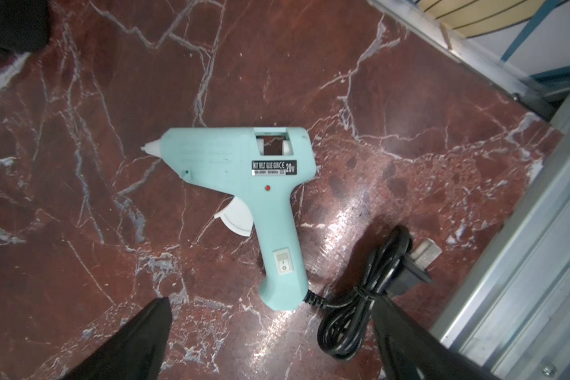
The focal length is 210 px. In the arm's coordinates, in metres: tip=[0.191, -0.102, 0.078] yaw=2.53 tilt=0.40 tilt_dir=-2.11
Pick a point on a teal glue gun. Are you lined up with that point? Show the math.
Teal glue gun: pixel (217, 159)
Where the gripper would land: (273, 267)
Gap right in the picture: about -0.036 m
Gap up in the picture: about 0.064 m
Picture right, in the arm's axes = (cos(yaw), sin(yaw)) = (cos(2.53), sin(2.53)) = (-0.819, 0.574)
Picture up, in the arm's axes = (-sin(yaw), cos(yaw)) = (-0.574, -0.819)
Move = gap right * picture right + gap up * picture up = -0.036 * (-0.819, 0.574) + 0.064 * (-0.574, -0.819) = (-0.007, -0.073) m
New position = tip + move = (0.191, -0.102) + (-0.007, -0.073) = (0.184, -0.175) m
Length of the move = sqrt((-0.007)^2 + (-0.073)^2) = 0.073 m
Lined up (within 0.02 m)? 0.073 >= 0.02, so no
